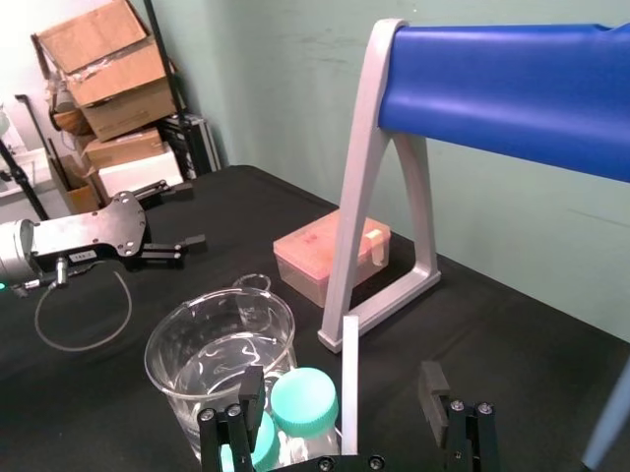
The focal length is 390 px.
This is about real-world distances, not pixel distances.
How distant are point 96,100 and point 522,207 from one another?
5.066 ft

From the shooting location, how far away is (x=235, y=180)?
2.476ft

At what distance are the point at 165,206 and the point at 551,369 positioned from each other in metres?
0.622

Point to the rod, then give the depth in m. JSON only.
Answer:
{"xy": [349, 380], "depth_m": 0.170}

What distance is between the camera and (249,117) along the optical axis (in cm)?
132.5

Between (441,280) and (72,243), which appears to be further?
(441,280)

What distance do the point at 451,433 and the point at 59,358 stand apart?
42.0 cm

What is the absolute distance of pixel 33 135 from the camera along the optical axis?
6.910 feet

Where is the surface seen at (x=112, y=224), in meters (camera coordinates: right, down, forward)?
(-0.195, -0.017, 0.365)

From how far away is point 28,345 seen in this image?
16.83 inches

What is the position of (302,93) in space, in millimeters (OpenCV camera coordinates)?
(-43, -395, 1027)

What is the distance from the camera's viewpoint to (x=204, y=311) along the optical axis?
0.934ft

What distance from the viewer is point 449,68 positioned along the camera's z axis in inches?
9.54

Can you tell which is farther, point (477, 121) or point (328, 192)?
point (328, 192)

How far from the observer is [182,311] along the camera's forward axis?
0.274m

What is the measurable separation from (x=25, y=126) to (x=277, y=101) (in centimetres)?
174.1

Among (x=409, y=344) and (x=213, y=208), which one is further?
(x=213, y=208)

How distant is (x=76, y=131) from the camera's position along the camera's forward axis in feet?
6.125
